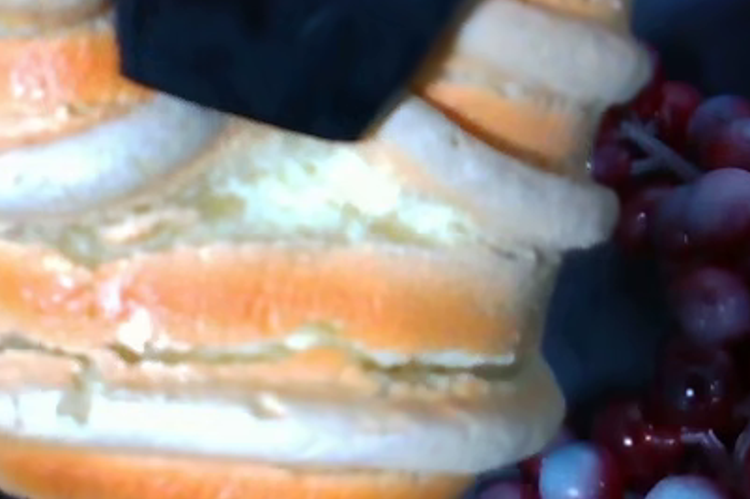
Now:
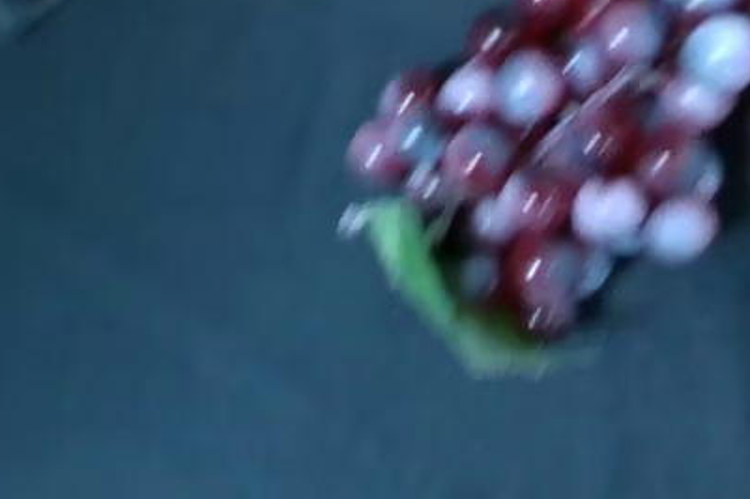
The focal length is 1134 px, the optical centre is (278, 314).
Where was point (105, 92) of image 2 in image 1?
out of view
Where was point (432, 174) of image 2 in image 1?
out of view
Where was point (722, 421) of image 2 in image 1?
out of view
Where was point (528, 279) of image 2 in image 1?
out of view
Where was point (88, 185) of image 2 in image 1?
out of view
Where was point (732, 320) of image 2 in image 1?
out of view
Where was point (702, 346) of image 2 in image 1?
out of view
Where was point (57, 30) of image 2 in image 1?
out of view
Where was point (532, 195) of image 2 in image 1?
out of view
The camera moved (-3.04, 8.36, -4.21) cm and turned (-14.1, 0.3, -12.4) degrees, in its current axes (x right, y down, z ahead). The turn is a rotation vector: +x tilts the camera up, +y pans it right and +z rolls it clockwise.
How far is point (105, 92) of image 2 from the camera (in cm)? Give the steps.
Match in image 1: out of view, so can't triangulate
Depth ≈ 38.9 cm
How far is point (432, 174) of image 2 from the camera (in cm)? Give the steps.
Match in image 1: out of view, so can't triangulate
Depth ≈ 32.4 cm
